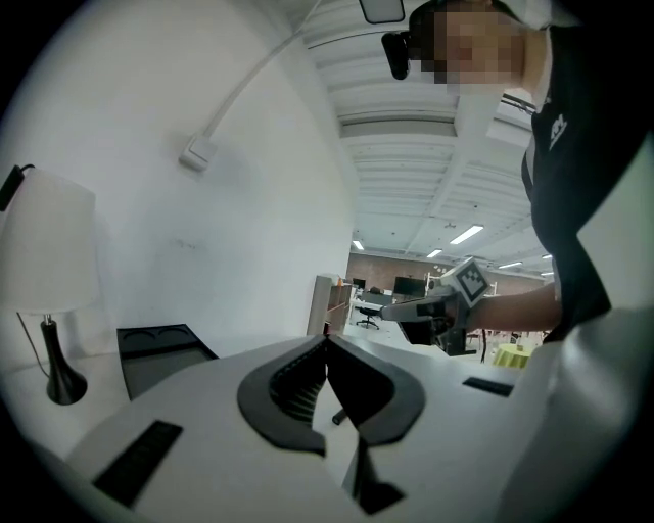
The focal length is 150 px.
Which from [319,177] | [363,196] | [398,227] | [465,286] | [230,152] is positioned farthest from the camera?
[398,227]

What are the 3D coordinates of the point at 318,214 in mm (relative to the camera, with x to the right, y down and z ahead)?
(-50, -349, 1121)

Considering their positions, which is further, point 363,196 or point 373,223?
point 373,223

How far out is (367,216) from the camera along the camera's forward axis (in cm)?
339.6

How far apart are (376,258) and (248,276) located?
5.518 m

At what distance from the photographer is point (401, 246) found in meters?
5.050

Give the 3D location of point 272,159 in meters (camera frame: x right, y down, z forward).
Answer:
(-0.244, -0.468, 0.620)

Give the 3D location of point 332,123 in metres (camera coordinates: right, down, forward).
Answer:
(0.070, -1.254, 1.125)

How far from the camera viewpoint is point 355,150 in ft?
5.461

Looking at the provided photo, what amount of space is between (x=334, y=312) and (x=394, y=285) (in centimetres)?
442.9

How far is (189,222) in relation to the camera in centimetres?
36.3

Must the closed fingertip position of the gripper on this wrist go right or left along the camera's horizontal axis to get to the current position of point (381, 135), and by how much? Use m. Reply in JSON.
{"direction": "right", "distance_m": 0.533}

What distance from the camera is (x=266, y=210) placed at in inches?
25.64

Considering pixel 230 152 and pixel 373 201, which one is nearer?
pixel 230 152

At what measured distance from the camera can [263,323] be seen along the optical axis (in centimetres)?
71.2

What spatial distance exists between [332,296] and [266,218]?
2.937 feet

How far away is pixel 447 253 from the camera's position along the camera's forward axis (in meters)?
4.770

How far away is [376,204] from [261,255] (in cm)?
277.3

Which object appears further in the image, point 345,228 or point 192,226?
point 345,228

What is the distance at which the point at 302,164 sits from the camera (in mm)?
844

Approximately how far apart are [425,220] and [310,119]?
3040 millimetres

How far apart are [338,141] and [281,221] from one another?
1.183 m

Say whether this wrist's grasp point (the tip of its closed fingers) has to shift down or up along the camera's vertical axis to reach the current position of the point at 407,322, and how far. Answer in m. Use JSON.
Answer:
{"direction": "down", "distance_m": 0.057}

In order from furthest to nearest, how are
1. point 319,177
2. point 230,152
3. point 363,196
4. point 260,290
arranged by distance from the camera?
1. point 363,196
2. point 319,177
3. point 260,290
4. point 230,152

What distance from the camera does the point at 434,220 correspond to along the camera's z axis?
2.834 m

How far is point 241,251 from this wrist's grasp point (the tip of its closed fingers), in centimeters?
57.2

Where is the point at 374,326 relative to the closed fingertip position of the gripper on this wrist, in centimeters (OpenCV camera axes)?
(133.1, 173.4, 375.8)
